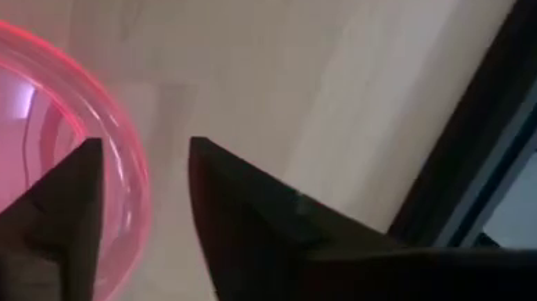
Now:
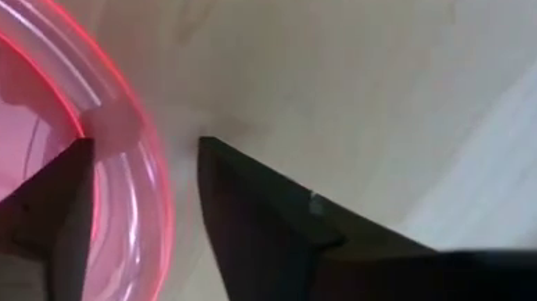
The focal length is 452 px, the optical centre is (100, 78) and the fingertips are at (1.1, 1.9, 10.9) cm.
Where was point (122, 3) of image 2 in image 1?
[80, 23]
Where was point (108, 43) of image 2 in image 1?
[78, 54]
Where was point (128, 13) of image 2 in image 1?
[85, 28]
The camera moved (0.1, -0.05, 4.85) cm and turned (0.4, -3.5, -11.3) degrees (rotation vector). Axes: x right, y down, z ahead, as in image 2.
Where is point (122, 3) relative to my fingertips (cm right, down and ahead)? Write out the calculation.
Match in image 1: (80, 23)
Lens distortion: small
Corrected for the turn = (80, 23) rotated by (-0.4, 3.5, 11.3) degrees = (118, 26)
Disparity in y = 26 - 3 = 23 px
Pixels from centre = 26 - 78 = -52 px
Depth = (focal length * move down - pixels from centre * move ahead) / disparity = (452 * (-0.05) - (-52) * 4.85) / 23 = (-22.6 - (-252.2)) / 23 = 229.6 / 23 = 10.0 cm
Right of the camera = (x - centre x) * depth / focal length = (122 - 100) * 10.0 / 452 = 0.5 cm
Down from the camera = (y - centre y) * depth / focal length = (3 - 78) * 10.0 / 452 = -1.7 cm
Offset = (right, down, depth) - fingertips = (0.5, -1.7, 10.0) - (1.1, 1.9, 10.9) = (-0.6, -3.6, -0.9) cm
Between the fingers? no
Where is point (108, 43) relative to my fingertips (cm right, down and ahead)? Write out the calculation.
Match in image 1: (78, 54)
Lens distortion: small, but the point shifts too little to triangulate reliably
Depth: about 9.6 cm
Right of the camera = (x - centre x) * depth / focal length = (108 - 100) * 9.6 / 452 = 0.2 cm
Down from the camera = (y - centre y) * depth / focal length = (43 - 78) * 9.6 / 452 = -0.7 cm
Offset = (right, down, depth) - fingertips = (0.2, -0.7, 9.6) - (1.1, 1.9, 10.9) = (-0.9, -2.6, -1.3) cm
Between the fingers? no
